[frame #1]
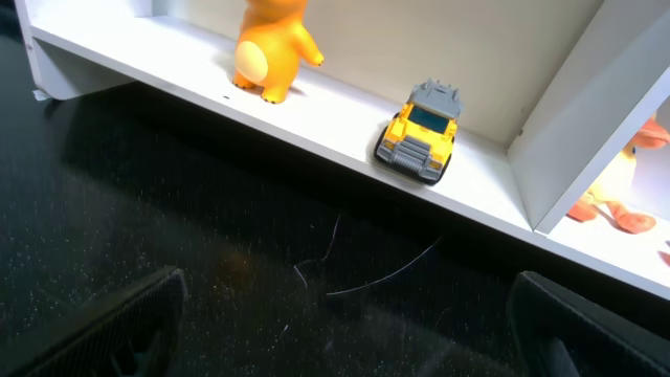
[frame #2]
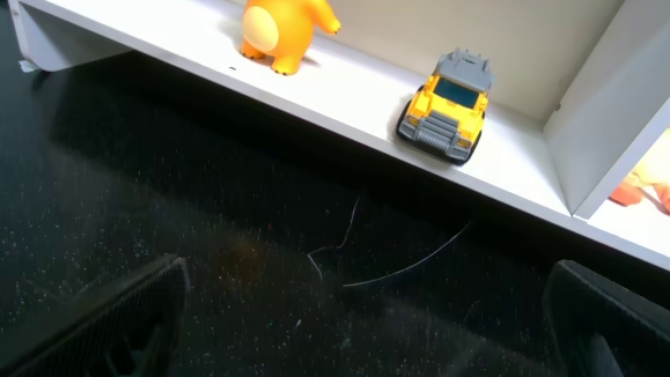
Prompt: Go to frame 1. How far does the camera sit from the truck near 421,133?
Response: 27.8 cm

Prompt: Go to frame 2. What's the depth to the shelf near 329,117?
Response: 31.1 cm

